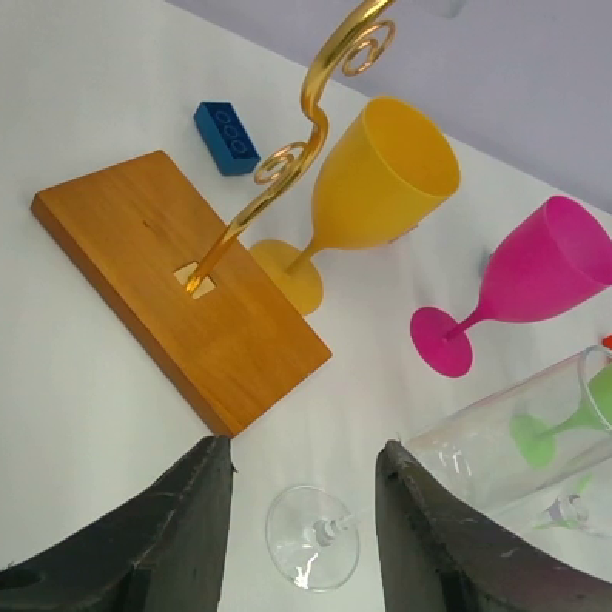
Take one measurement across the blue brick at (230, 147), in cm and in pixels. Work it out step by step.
Real size ≈ 7.2 cm
Endpoints: (206, 101), (245, 174)
Apparent size = sqrt((245 - 206)^2 + (174 - 101)^2) = 83 px
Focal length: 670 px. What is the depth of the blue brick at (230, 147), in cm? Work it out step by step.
Depth = focal length * real size / apparent size = 670 * 7.2 / 83 = 58.1 cm
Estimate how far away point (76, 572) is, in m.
0.076
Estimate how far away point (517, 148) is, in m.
0.869
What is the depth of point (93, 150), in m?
0.513
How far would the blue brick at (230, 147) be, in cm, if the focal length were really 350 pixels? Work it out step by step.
Depth = focal length * real size / apparent size = 350 * 7.2 / 83 = 30.4 cm
